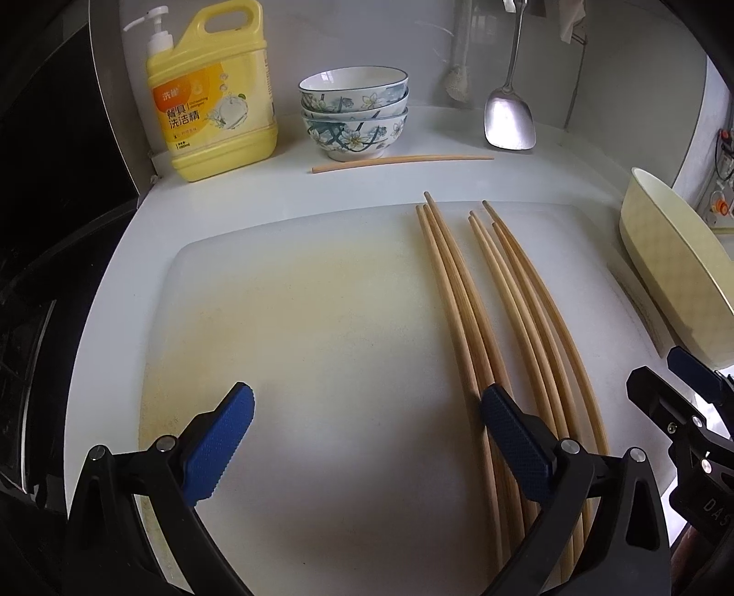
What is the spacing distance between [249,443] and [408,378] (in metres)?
0.080

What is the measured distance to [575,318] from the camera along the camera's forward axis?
0.149 metres

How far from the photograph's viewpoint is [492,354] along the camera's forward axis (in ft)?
0.435

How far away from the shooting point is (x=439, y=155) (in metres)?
0.294

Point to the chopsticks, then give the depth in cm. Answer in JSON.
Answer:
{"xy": [484, 329], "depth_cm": 14.1}

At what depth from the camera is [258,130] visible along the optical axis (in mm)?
262

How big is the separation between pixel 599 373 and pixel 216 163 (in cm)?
41.2

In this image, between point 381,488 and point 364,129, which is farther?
point 364,129

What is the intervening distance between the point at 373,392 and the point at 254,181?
25.6 cm

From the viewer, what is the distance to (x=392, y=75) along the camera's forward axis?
0.238 meters

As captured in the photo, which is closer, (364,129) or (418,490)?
(418,490)

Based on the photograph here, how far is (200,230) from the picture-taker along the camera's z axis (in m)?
0.218

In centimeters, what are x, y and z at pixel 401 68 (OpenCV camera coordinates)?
(4.9, -33.7, 29.2)

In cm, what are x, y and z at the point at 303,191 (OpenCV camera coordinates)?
(-6.1, -10.9, 24.8)

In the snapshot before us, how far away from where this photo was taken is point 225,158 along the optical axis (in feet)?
0.882

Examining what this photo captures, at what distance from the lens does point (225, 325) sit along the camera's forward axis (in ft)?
0.477

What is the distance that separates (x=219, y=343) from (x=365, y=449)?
9.5 cm

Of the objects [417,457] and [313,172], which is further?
[313,172]
